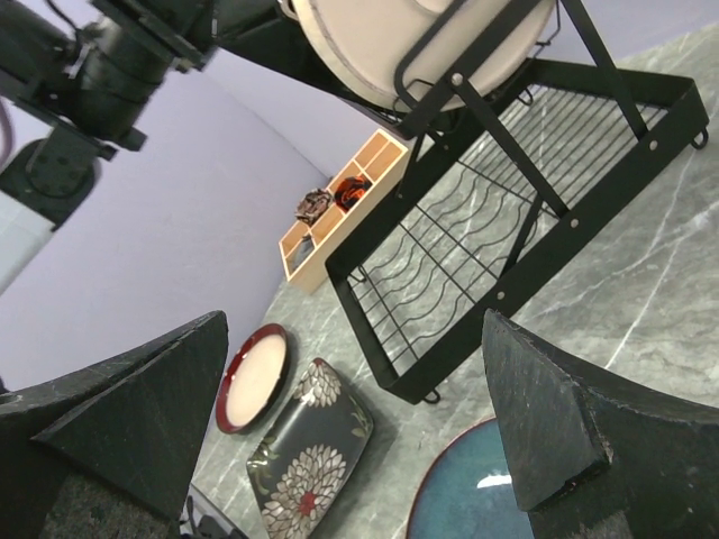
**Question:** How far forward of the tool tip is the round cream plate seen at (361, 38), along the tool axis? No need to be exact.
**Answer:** about 9 in

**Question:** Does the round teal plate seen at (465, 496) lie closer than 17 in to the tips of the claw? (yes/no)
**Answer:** yes

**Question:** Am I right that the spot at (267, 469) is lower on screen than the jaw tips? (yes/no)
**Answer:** yes

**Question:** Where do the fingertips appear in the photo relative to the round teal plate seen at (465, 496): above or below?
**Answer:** above

